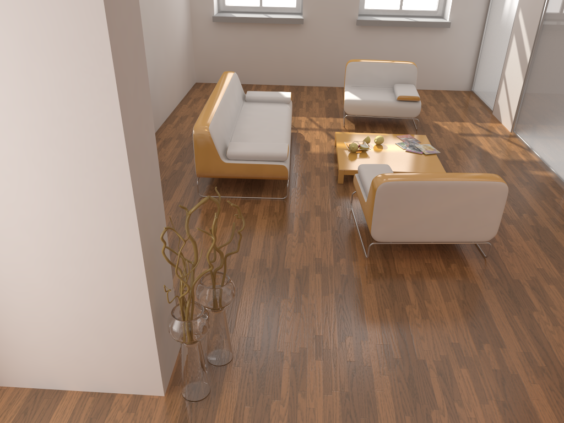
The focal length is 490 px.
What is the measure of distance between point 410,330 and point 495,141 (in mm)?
3590

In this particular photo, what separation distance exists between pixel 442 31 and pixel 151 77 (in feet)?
14.0

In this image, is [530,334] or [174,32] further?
[174,32]

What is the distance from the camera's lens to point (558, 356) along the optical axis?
279 cm

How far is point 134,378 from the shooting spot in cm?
246

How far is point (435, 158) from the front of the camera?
486 centimetres

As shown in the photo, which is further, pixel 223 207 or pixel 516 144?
pixel 516 144

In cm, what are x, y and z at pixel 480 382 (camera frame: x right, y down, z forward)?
(106, 92, 262)

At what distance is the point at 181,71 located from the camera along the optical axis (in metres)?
6.83

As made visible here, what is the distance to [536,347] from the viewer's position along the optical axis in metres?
2.85

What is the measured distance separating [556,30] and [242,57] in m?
4.26

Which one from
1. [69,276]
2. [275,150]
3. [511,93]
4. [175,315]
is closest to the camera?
[69,276]

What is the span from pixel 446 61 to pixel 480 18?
0.72 metres

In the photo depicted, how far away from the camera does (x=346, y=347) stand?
9.28ft

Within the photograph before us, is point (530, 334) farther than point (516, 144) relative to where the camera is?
No

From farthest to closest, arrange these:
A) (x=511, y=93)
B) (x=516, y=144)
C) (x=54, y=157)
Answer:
1. (x=511, y=93)
2. (x=516, y=144)
3. (x=54, y=157)

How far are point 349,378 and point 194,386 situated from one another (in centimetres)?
82

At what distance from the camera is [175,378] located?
261 centimetres

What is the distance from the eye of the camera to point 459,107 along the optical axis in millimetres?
6816

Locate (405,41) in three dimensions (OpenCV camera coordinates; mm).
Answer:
(1821, -2522, 7226)

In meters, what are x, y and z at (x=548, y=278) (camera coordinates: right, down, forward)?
(1.87, 0.47, 3.43)

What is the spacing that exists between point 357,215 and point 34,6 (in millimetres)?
3016

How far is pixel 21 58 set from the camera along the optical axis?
1.69 metres
